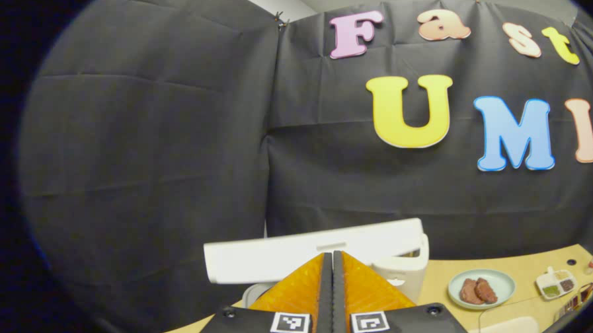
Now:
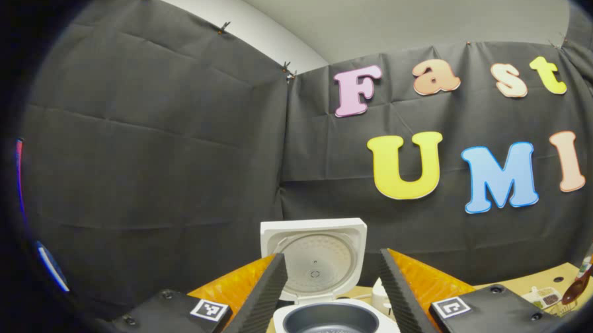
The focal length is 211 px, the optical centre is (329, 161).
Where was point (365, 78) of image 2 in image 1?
[365, 22]
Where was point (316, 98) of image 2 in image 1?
[310, 41]
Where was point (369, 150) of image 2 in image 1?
[369, 91]
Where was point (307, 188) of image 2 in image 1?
[297, 137]
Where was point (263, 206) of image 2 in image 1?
[247, 156]
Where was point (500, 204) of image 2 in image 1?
[515, 164]
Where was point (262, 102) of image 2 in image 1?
[248, 46]
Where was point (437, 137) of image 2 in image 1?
[447, 81]
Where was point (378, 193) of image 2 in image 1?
[378, 139]
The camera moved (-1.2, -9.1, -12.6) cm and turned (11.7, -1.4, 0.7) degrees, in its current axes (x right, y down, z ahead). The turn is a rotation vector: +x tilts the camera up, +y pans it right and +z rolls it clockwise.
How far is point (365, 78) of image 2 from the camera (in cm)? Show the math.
Same point in image 1: (365, 22)
Lens distortion: too large to triangulate
Depth by eye ≈ 115.1 cm
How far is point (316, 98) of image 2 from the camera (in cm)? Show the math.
Same point in image 1: (310, 41)
Lens distortion: too large to triangulate
Depth by eye ≈ 130.0 cm
